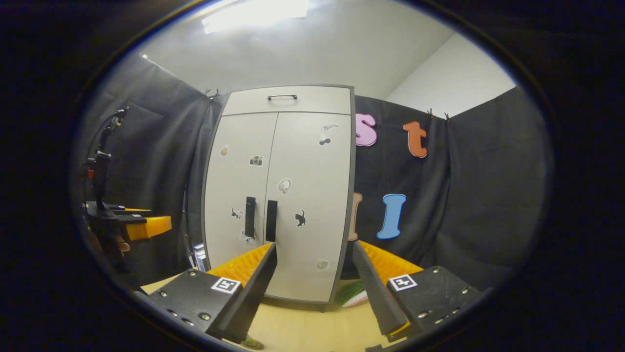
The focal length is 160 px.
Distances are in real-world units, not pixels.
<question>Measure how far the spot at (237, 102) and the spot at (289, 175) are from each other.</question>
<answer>43.1 centimetres</answer>
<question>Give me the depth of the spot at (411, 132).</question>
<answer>83.7 centimetres</answer>
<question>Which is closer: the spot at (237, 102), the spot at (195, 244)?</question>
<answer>The spot at (237, 102)</answer>
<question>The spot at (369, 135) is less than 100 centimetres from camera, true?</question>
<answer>Yes</answer>
